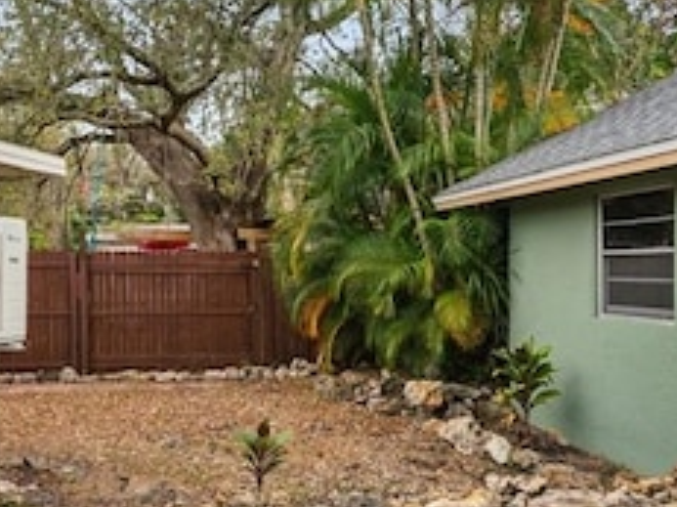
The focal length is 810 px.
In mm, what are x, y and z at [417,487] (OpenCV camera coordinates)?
(507, 1600, 5645)

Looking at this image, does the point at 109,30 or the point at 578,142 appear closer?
the point at 578,142

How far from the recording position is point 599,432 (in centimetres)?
670

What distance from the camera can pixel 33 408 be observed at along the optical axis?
8.49 metres

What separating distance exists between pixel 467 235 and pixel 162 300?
179 inches

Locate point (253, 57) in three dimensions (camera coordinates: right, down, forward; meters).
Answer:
(-1.25, -2.77, 11.35)

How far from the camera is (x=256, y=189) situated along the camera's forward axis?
12.9 m

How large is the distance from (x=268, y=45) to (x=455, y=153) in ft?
12.2

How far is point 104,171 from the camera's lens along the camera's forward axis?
2188 centimetres

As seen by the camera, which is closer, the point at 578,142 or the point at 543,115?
the point at 578,142

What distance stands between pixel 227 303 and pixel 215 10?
158 inches

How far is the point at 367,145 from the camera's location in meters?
9.17

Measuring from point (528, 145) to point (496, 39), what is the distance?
1258 millimetres

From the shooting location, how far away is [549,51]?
9673mm

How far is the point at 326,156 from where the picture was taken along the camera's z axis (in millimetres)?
9378

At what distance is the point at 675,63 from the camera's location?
13679 mm

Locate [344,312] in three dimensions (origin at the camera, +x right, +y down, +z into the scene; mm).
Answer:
(17, 691, 9675)

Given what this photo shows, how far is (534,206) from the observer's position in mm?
7873

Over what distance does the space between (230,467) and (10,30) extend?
24.7 ft

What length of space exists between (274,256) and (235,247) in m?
3.08
